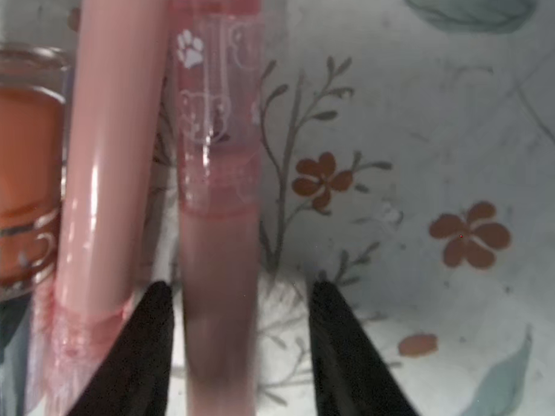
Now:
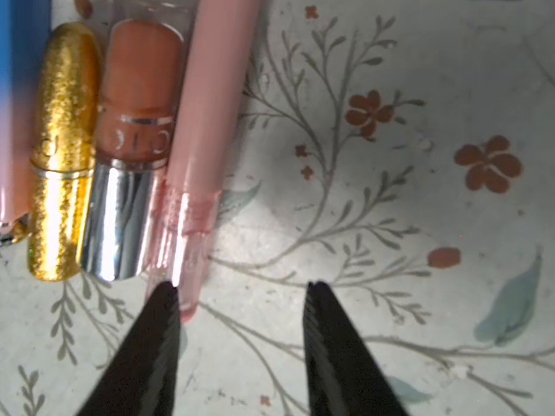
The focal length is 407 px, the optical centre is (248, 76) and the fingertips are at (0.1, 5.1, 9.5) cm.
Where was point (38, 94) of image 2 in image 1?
out of view
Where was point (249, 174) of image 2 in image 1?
[172, 261]
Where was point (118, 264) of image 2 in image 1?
out of view
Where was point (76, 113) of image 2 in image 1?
out of view
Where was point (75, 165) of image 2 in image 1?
out of view
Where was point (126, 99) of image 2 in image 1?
out of view
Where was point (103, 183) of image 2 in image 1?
out of view
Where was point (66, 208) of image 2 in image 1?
out of view
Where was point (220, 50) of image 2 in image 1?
[112, 120]
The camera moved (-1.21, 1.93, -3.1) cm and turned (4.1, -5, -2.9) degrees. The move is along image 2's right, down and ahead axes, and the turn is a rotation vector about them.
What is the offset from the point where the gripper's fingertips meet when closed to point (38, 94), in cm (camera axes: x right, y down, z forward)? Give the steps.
Match in image 1: out of view, so can't triangulate
Depth: about 12.0 cm
Right of the camera = (x - centre x) * depth / focal length = (38 - 248) * 12.0 / 407 = -6.2 cm
Down from the camera = (y - centre y) * depth / focal length = (94 - 76) * 12.0 / 407 = 0.5 cm
From the fingertips = (right, down, depth) - fingertips = (-6.2, 0.5, 12.0) - (0.1, 5.1, 9.5) = (-6.3, -4.6, 2.5) cm
Between the fingers? no
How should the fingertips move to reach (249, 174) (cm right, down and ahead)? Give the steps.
Match in image 1: (172, 261)
Lens distortion: small
With the camera's turn undone = (172, 261) rotated by (-4.1, 5, 2.9) degrees = (196, 291)
Shift in y = 291 - 174 = 117 px
Pixels from centre = 291 - 76 = 215 px
Depth = (focal length * move down - pixels from centre * move ahead) / shift = (407 * 1.93 - 215 * (-3.1)) / 117 = (785.51 - (-666.5)) / 117 = 1452.01 / 117 = 12.4 cm
Right of the camera: about 0.0 cm
Down from the camera: about 2.8 cm
From the fingertips = (right, down, depth) - fingertips = (0.0, 2.8, 12.4) - (0.1, 5.1, 9.5) = (-0.1, -2.3, 2.9) cm
Between the fingers? no
